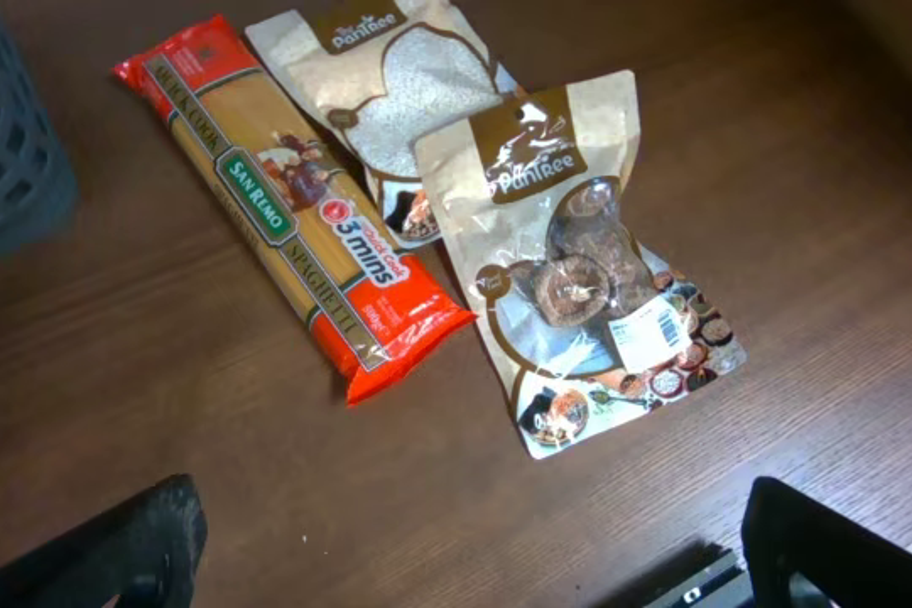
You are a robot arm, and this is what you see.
Horizontal alignment with the bag @ (608,338) requires moving which way, left or right? Answer in JSON.
Answer:
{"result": "right"}
If we only count the gripper's forward direction, how far is the bag @ (608,338) from the fingertips? (Unit: cm) Round it. Answer in JSON.
Answer:
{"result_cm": 26}
